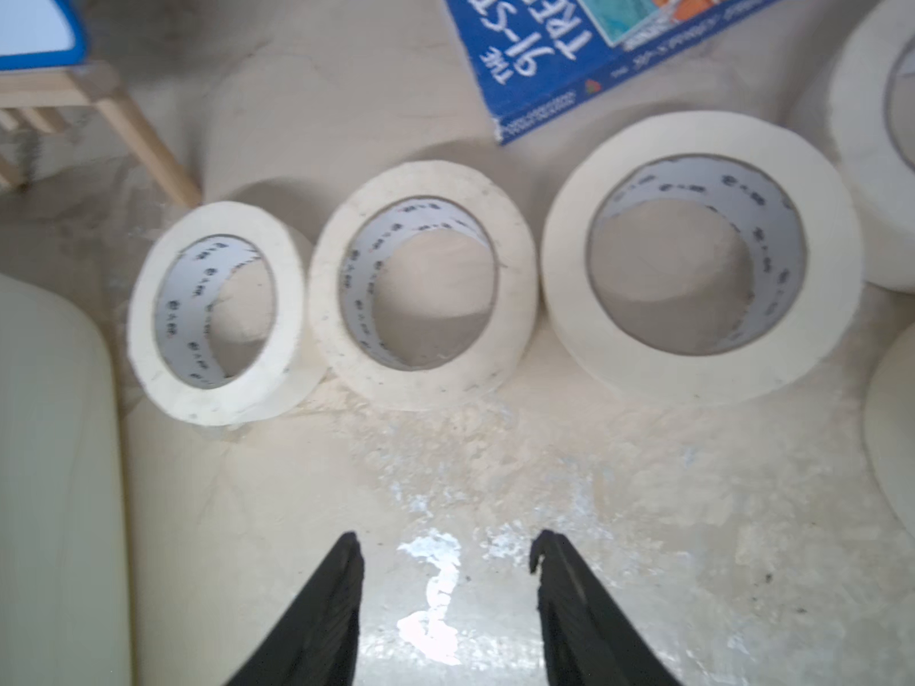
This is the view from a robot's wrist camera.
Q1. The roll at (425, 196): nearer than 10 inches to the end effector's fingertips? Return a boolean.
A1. True

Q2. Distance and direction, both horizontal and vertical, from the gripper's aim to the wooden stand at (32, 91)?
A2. Left 8.3 inches and up 4.2 inches.

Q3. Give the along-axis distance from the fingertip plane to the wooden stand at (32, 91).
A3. 6.2 inches.

